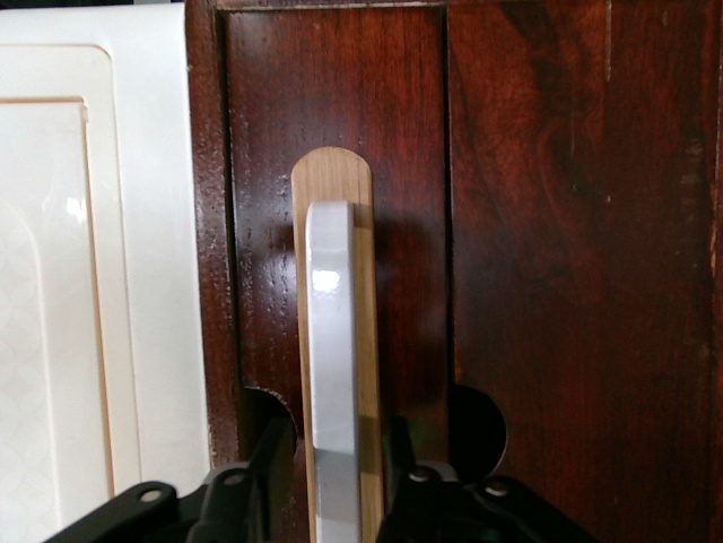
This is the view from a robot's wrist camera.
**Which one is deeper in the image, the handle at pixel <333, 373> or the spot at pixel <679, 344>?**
The spot at pixel <679, 344> is farther.

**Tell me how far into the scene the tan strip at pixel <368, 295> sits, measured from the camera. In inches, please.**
The camera is 6.0 inches from the tan strip at pixel <368, 295>.

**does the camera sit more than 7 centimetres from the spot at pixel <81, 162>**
yes

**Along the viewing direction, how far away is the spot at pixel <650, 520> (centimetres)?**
It's roughly 17.0 centimetres from the lens.

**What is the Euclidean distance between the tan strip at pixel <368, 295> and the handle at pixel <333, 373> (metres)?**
It comes to 0.032 metres.

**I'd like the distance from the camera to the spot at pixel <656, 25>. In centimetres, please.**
14.9 centimetres from the camera.

